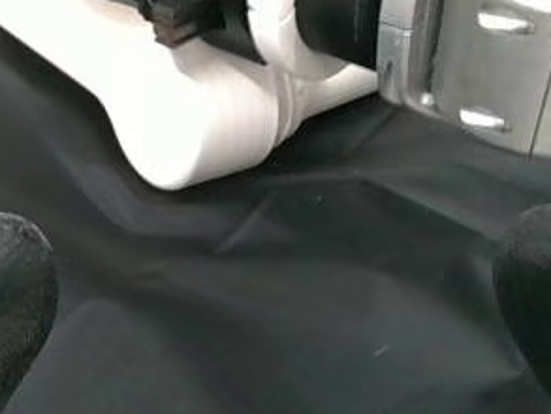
For this image, determine the depth of the spot at pixel (457, 189). Answer in a sentence. -> The spot at pixel (457, 189) sits 28.4 cm from the camera.
Looking at this photo, what's the depth of the spot at pixel (155, 70)? Answer in a sentence. -> Along the camera's viewing axis, the spot at pixel (155, 70) is 25.5 cm out.
How far back from the lens is the spot at pixel (256, 31)? Answer in a sentence. -> Relative to the camera, the spot at pixel (256, 31) sits at a depth of 20.5 cm.
The spot at pixel (390, 334) and the spot at pixel (301, 204): which is further from the camera? Answer in a sentence. -> Looking at the spot at pixel (390, 334) and the spot at pixel (301, 204), the one further back is the spot at pixel (301, 204).
Between the spot at pixel (307, 253) and the spot at pixel (123, 367), which is nearer the lens? Answer in a sentence. -> In this photo, of the spot at pixel (123, 367) and the spot at pixel (307, 253), the one closer to the camera is the spot at pixel (123, 367).
Give an estimate of the distance between the spot at pixel (155, 70) and the spot at pixel (123, 367). Answer in a sentence. -> The distance from the spot at pixel (155, 70) to the spot at pixel (123, 367) is 10.0 cm.
